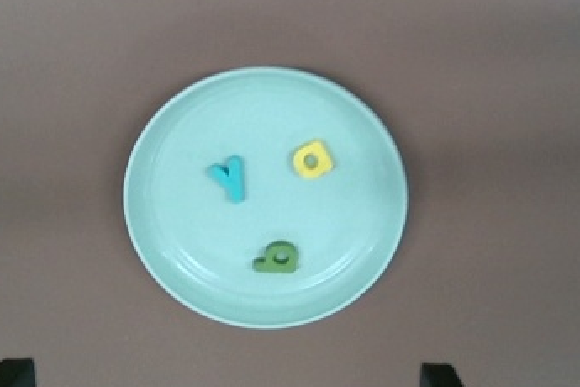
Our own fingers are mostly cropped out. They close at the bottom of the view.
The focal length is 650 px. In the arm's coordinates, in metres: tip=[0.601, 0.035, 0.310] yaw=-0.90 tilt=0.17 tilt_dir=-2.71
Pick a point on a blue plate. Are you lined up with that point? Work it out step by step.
Blue plate: pixel (266, 184)
Going straight down, the gripper lands at: (273, 105)
Gap right in the image: about -0.005 m
Gap up in the image: about -0.060 m
Image right, in the arm's axes = (cos(yaw), sin(yaw)) = (cos(-0.90), sin(-0.90)) = (0.622, -0.783)
Image up, in the arm's axes = (-sin(yaw), cos(yaw)) = (0.783, 0.622)
Move = gap right * image right + gap up * image up = -0.005 * (0.622, -0.783) + (-0.060) * (0.783, 0.622) = (-0.050, -0.033) m
Goal = tip + move = (0.601, 0.035) + (-0.050, -0.033) = (0.551, 0.002) m
Distance to move = sqrt((-0.050)^2 + (-0.033)^2) = 0.060 m
Lined up (within 0.02 m)? 0.060 >= 0.02, so no
